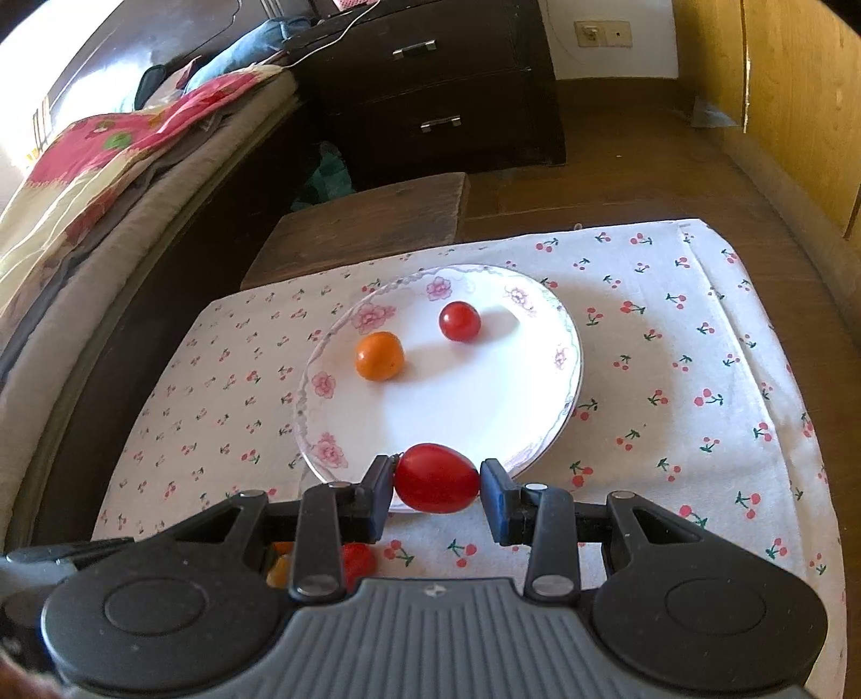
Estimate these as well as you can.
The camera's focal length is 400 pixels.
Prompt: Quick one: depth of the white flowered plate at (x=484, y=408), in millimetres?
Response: 249 millimetres.

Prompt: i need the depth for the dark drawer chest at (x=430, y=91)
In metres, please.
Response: 0.732 metres.

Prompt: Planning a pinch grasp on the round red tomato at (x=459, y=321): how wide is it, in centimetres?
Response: 2.9 centimetres.

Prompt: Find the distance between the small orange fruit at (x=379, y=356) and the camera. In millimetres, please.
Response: 270 millimetres.

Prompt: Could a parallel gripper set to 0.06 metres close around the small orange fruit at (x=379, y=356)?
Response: Yes.

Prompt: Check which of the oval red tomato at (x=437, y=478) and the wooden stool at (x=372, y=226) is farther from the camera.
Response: The wooden stool.

